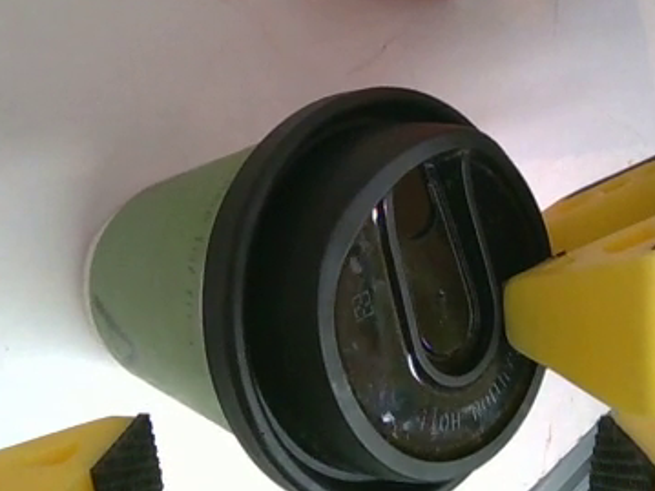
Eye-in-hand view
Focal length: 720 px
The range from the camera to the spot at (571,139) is 390 mm.
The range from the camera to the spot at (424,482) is 149 mm.
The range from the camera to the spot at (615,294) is 128 mm.
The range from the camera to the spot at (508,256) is 156 mm.
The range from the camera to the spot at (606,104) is 415 mm.
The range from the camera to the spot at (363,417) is 125 mm.
